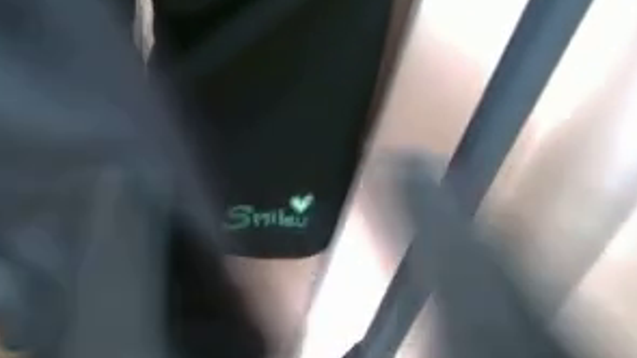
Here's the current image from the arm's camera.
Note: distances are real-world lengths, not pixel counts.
> Tell me how far it is between the spot at pixel (255, 95) and the spot at pixel (610, 145).
About 255 millimeters, straight-line.
> Of the two, the spot at pixel (551, 29) and the spot at pixel (620, 158), which one is farther back?
The spot at pixel (620, 158) is deeper.
> Give me the range from the camera to the spot at pixel (610, 145).
Somewhere near 477 millimeters.
> What's farther from the viewpoint: the spot at pixel (603, 236) or the spot at pixel (309, 296)?
The spot at pixel (309, 296) is farther.
> Estimate how far from the lens the spot at pixel (301, 154) is.
Around 606 millimeters.
> Estimate the distance that separates the spot at pixel (309, 296) and the spot at pixel (603, 236).
Around 333 millimeters.
